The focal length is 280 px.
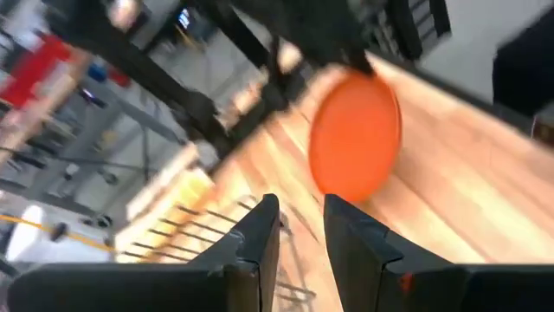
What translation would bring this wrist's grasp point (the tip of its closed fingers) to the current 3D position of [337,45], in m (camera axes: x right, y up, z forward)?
(0.060, 0.156, 0.228)

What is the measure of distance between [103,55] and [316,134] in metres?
0.370

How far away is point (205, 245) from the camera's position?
58.0cm

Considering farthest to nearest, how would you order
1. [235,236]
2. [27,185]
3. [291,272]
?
1. [27,185]
2. [291,272]
3. [235,236]

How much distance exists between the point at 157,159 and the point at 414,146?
2681 millimetres

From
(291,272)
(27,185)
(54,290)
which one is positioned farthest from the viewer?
(27,185)

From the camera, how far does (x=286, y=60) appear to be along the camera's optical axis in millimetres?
702

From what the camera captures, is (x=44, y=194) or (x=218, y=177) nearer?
(x=218, y=177)

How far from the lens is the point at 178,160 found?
81.0cm

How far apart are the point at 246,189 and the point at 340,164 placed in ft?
0.773

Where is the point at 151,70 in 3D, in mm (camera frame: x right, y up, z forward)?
(-233, 161, 510)

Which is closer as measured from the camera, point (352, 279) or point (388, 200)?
point (352, 279)

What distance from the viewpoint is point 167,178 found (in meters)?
0.799

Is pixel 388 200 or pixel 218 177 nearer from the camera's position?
pixel 388 200

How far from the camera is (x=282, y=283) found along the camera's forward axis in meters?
0.433

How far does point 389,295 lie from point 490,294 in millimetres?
25

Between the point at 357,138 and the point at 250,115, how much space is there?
331mm

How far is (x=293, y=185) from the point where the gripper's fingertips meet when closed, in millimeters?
409

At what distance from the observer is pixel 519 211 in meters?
0.307

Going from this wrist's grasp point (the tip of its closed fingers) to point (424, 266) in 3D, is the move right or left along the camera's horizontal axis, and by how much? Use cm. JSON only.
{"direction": "right", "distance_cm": 1.9}

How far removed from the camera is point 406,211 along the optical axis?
0.377 metres

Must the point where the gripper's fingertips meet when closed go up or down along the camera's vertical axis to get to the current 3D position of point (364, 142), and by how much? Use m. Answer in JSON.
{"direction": "up", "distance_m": 0.042}

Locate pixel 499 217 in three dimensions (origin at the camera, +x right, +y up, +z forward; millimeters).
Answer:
(250, -66, 314)

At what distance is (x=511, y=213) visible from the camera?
0.310 metres

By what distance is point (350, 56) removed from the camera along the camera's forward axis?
35.9 centimetres

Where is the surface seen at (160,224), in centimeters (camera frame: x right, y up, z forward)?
(-27.0, -15.1, 63.6)

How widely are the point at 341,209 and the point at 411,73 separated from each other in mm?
476
